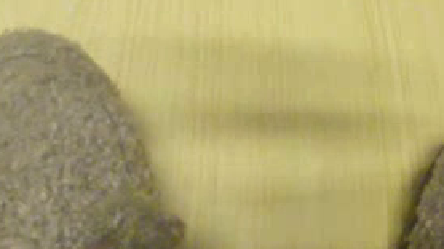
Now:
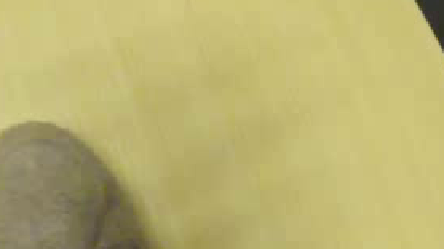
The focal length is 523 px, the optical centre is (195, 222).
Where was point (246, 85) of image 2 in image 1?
out of view
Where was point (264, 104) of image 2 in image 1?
out of view
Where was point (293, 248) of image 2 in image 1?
out of view
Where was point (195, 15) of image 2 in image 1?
out of view
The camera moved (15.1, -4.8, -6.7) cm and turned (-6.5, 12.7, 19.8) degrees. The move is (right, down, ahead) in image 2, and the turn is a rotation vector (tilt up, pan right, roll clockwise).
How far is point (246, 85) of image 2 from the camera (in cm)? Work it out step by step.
Match in image 1: out of view, so can't triangulate
Depth by eye ≈ 37.8 cm
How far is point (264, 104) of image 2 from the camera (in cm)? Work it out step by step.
Match in image 1: out of view, so can't triangulate
Depth by eye ≈ 37.8 cm
